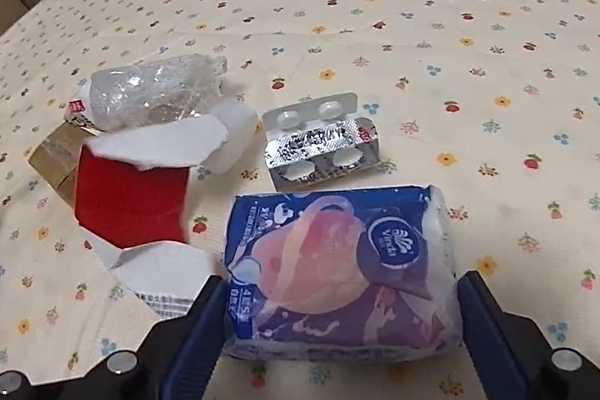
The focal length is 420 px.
Sorting the image centre and the torn red carton seen at (134, 190) by x descending, which comes first, the centre or the object? Answer: the centre
If each half of the frame held a separate inventory, which half's inventory, right or left, would contain the torn red carton seen at (134, 190)? Answer: left
